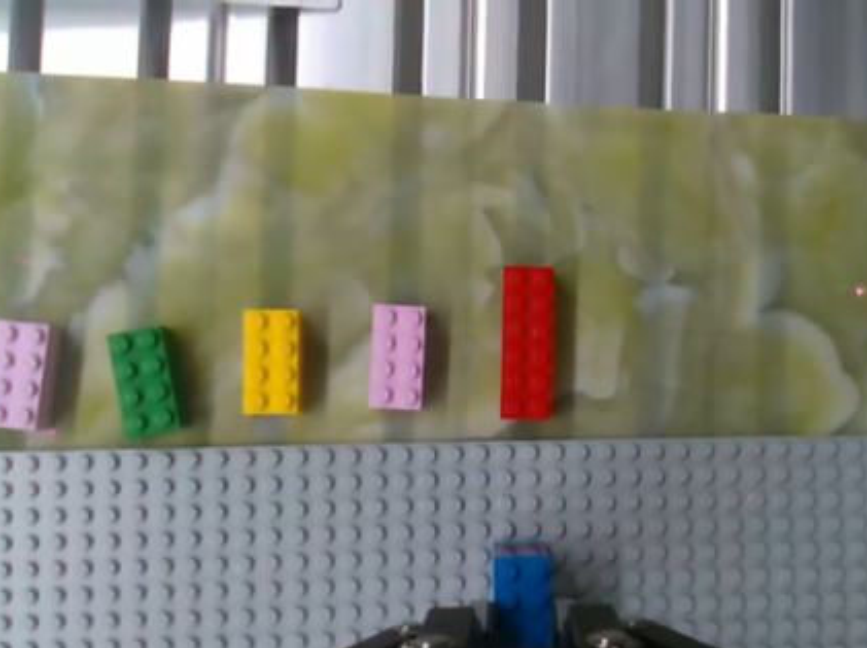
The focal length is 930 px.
**Could you estimate how far the blue brick at 524,583 is from the camera?**
257 mm

**Tell me if the red brick at 528,338 would slide into a 28 mm opening without touching the sides.**
yes

**What is the longest dimension of the red brick at 528,338?**
46 mm

**Tell me the distance from the camera to the grey baseplate.**
280 mm

